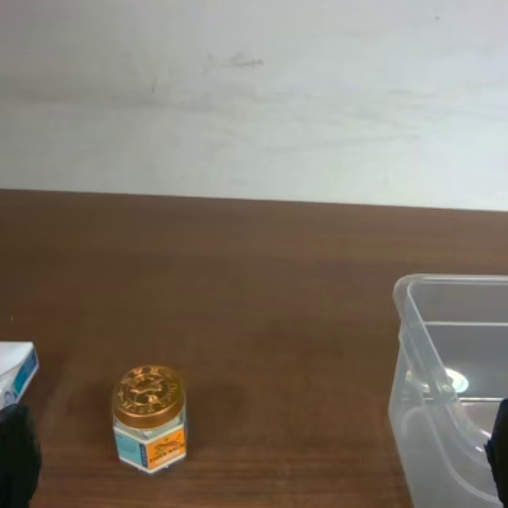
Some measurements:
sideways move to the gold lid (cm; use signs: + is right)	-6.7
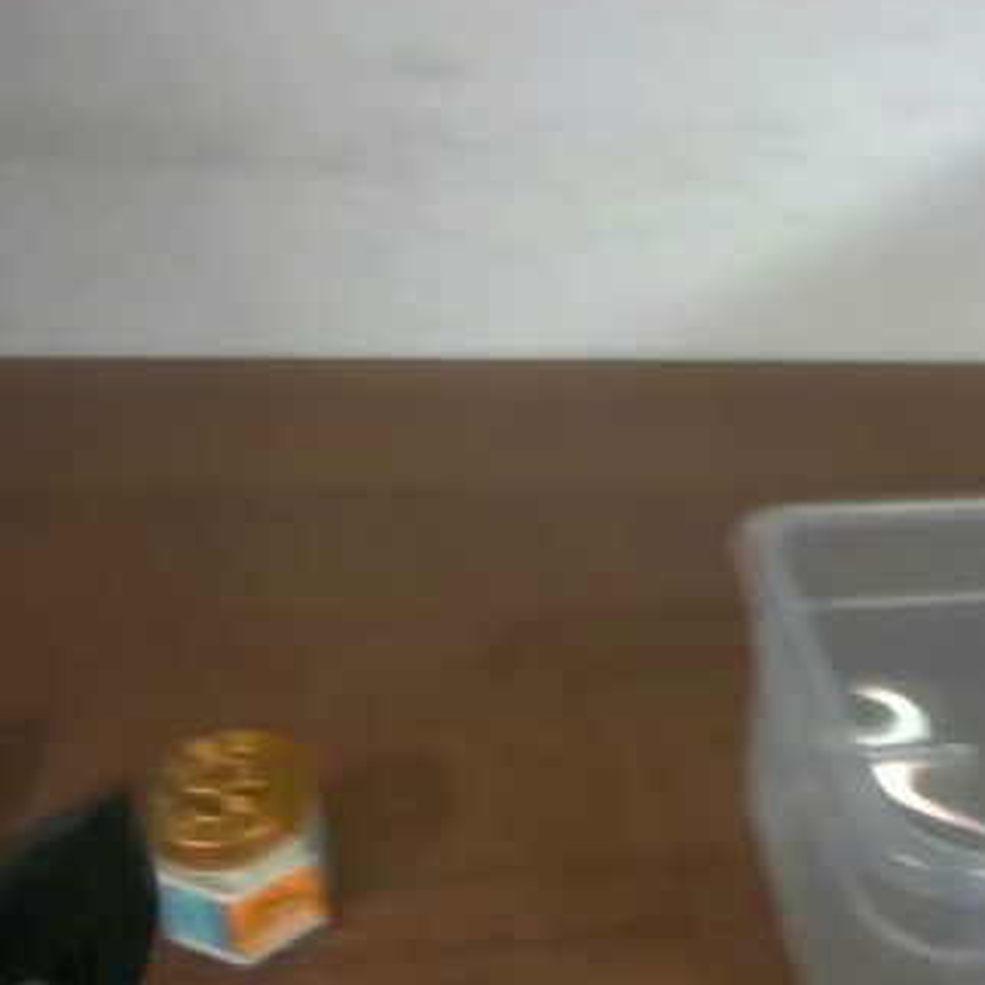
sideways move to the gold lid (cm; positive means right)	-10.5
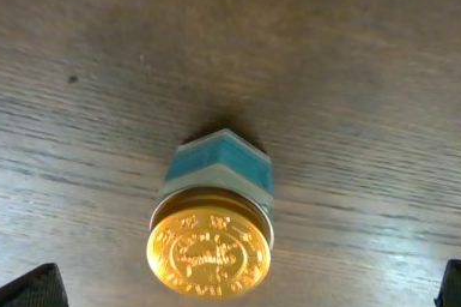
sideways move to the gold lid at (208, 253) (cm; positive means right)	-1.4
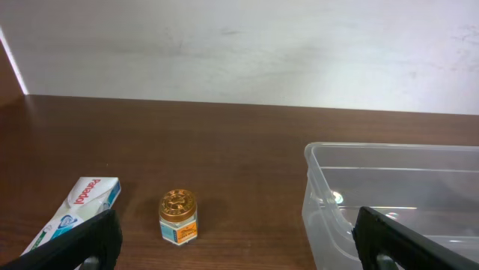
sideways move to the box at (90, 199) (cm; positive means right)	-17.6
